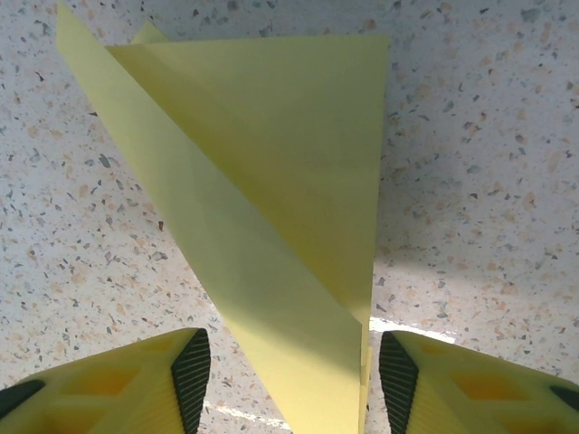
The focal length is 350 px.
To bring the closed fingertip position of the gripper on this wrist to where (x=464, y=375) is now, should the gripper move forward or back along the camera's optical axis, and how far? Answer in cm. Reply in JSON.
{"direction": "back", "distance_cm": 2.5}

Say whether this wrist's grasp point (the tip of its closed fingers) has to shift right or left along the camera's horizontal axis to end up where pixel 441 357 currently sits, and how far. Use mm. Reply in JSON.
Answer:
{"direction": "right", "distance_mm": 30}

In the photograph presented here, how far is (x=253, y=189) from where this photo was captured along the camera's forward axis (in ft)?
0.37

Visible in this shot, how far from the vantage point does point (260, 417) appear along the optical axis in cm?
14.3

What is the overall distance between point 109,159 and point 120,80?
3.2 cm

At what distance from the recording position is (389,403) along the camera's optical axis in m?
0.09

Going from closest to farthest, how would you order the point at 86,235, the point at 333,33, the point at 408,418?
the point at 408,418 < the point at 333,33 < the point at 86,235

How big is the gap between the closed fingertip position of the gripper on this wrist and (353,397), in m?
0.05

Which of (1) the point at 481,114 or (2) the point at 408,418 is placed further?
(1) the point at 481,114

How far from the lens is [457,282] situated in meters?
0.12

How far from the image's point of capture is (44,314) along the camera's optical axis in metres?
0.14

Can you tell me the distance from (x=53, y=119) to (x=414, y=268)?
0.13 meters

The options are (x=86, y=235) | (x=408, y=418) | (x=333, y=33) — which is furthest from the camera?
(x=86, y=235)

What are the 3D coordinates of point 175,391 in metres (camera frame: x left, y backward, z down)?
(0.023, -0.070, 0.035)

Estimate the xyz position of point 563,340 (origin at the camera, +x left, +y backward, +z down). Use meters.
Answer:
(-0.092, -0.118, 0.042)

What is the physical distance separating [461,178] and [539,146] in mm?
23

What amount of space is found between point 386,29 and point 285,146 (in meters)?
0.04

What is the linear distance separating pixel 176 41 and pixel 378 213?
0.08 meters

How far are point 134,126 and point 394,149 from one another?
80mm

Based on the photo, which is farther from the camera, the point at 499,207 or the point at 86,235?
the point at 86,235

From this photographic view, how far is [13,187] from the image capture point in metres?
0.13

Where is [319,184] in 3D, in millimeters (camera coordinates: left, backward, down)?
(-10, -111, -10)

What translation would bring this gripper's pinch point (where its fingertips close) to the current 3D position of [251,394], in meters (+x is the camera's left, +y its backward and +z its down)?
(0.017, -0.048, 0.037)

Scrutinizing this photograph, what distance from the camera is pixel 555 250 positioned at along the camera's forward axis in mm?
110

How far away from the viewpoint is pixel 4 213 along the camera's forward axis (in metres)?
0.13

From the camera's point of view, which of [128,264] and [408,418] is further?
[128,264]

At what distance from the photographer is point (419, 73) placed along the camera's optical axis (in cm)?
10.2
